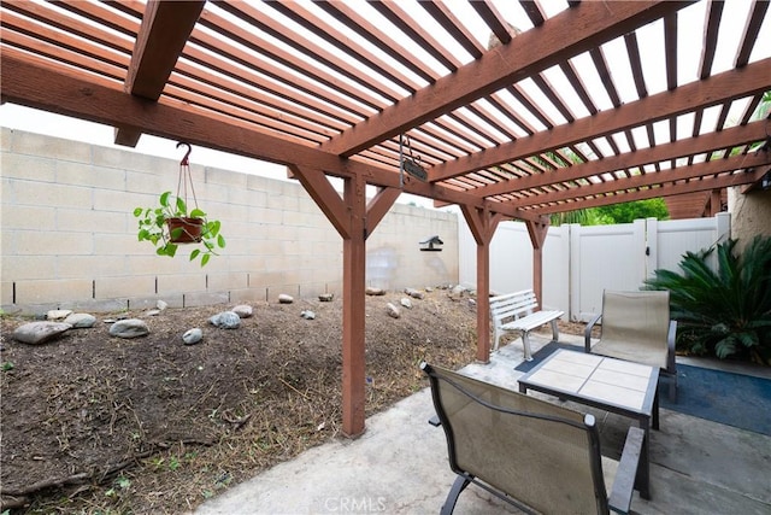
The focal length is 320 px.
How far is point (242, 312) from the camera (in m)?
3.507
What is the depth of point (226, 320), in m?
3.215
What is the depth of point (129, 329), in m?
2.682
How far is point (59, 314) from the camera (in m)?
2.684
